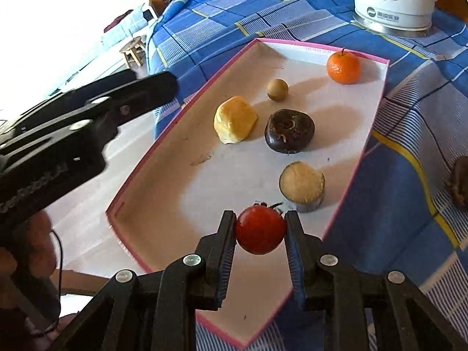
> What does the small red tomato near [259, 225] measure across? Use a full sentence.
The real-world width of the small red tomato near [259, 225] is close to 2.4 centimetres.
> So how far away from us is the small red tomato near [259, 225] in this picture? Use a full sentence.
The camera is separated from the small red tomato near [259, 225] by 10.4 centimetres.
